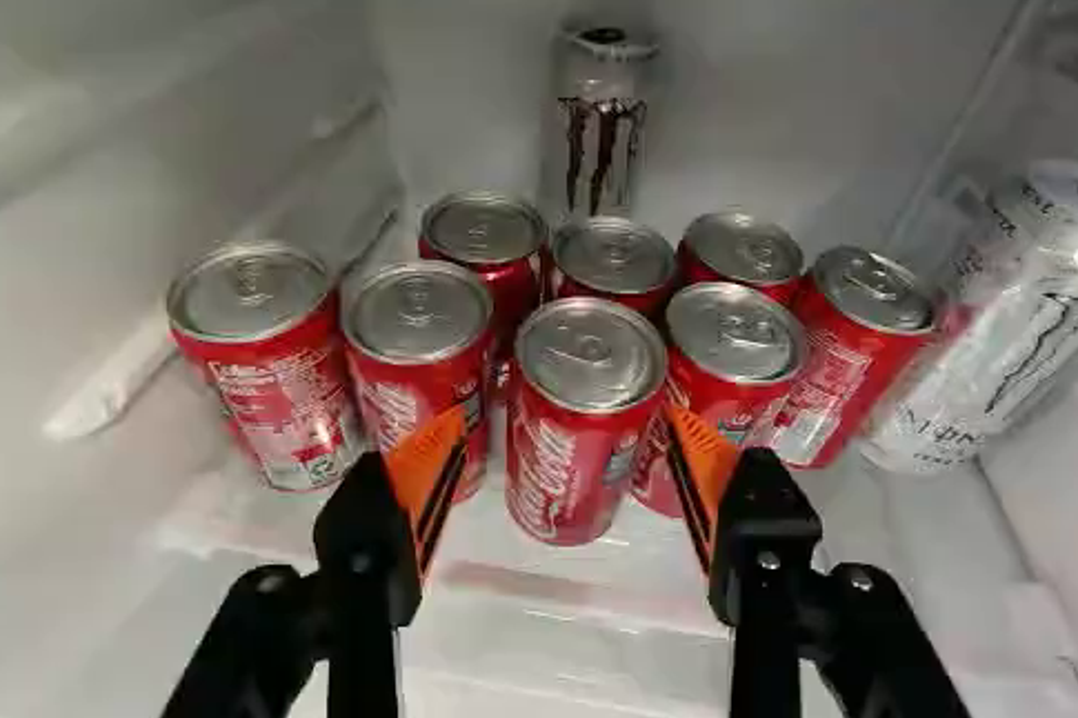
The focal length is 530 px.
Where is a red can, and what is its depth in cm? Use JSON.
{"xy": [592, 361], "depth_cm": 18.4}
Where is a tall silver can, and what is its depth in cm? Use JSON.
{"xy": [1070, 245], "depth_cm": 18.8}
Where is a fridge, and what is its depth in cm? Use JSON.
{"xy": [147, 27], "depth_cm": 17.4}
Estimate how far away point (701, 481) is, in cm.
14.9
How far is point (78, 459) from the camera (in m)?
0.18
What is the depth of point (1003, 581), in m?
0.25
